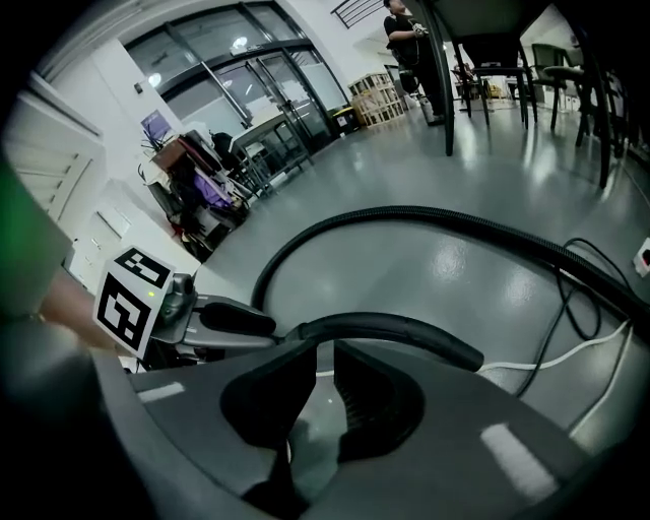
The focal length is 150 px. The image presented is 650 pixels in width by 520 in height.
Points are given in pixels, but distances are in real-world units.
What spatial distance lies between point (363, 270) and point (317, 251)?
0.635 feet

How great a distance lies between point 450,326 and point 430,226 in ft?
0.78

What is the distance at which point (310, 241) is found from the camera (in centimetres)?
56.8

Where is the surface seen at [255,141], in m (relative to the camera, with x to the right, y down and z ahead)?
(-0.830, -1.457, 1.451)

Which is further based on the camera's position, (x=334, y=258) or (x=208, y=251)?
(x=208, y=251)

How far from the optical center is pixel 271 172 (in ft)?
8.21

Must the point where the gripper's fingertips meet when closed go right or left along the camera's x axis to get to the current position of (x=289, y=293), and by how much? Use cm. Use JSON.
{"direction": "left", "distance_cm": 9.8}

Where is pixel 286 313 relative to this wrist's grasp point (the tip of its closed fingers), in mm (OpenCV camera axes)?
(-98, 82, 297)

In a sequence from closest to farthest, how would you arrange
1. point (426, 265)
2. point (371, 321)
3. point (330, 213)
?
point (371, 321) → point (426, 265) → point (330, 213)

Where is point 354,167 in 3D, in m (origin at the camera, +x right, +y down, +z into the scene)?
(0.200, -0.653, 0.924)

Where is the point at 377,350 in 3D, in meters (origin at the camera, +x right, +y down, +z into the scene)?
(0.032, 0.053, 0.084)

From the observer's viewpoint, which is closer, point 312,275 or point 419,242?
point 419,242

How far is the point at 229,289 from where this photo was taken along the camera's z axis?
27.35 inches

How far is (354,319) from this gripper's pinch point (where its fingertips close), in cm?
7.5

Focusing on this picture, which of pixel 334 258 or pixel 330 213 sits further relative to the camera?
pixel 330 213

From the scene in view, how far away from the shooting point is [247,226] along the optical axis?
4.559 ft

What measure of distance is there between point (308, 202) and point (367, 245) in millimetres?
620

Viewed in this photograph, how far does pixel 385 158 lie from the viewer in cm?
77.5

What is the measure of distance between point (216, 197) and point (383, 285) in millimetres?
2003

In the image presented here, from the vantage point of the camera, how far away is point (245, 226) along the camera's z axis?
1.45 m

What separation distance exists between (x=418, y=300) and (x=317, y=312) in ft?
0.73

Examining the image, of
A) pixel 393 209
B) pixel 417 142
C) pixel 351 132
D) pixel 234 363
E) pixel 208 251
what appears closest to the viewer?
pixel 234 363

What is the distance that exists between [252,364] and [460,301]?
30.5 cm

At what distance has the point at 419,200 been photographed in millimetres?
412

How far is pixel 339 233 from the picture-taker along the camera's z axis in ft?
1.65

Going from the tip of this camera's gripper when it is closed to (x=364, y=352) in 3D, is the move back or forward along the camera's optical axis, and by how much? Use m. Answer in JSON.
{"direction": "back", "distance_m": 0.024}

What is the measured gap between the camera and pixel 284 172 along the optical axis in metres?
2.66
